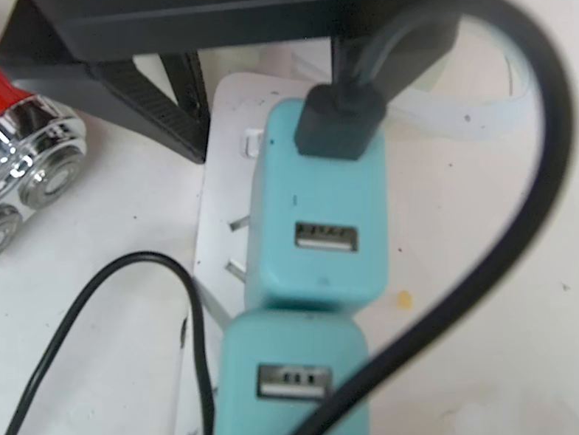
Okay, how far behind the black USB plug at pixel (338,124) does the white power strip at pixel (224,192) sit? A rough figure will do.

53 millimetres.

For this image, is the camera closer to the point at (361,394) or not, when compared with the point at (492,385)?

Yes.

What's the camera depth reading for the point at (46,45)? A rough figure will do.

90 millimetres.

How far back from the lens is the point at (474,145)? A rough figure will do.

201 millimetres.

